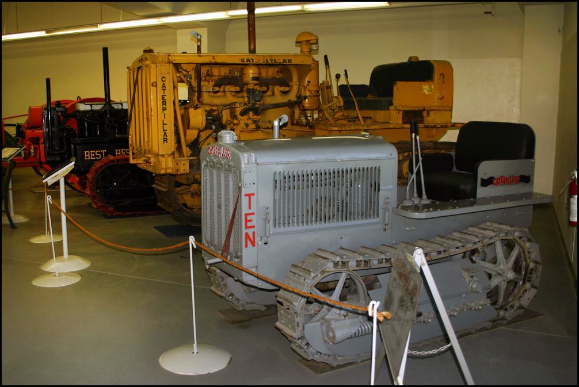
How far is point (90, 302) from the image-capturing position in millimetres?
5273

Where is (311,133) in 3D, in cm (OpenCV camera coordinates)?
(32, -87, 828)

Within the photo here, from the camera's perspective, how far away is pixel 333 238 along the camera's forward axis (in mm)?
4332

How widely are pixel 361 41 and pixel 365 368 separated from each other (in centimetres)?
955

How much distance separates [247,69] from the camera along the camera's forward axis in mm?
8078

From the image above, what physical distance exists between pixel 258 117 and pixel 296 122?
74cm

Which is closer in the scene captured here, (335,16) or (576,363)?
(576,363)

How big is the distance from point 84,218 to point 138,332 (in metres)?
5.04

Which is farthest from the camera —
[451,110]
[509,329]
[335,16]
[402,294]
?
[335,16]

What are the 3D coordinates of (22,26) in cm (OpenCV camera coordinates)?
(-704, -439, 1498)

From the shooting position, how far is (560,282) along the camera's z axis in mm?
5840

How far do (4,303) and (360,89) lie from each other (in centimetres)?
615

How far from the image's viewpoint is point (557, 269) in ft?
20.6

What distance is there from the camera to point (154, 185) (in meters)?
8.17

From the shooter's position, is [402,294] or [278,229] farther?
[278,229]

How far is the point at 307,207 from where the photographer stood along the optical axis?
4.25 metres

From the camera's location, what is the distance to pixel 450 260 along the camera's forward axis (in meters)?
4.73

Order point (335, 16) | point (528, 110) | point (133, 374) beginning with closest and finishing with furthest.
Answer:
point (133, 374), point (528, 110), point (335, 16)

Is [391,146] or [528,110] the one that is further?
[528,110]

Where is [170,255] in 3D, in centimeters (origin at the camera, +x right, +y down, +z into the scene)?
(-145, 75, 690)

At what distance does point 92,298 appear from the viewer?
5.37 m

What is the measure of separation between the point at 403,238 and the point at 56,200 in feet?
27.7

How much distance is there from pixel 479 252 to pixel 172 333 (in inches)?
105
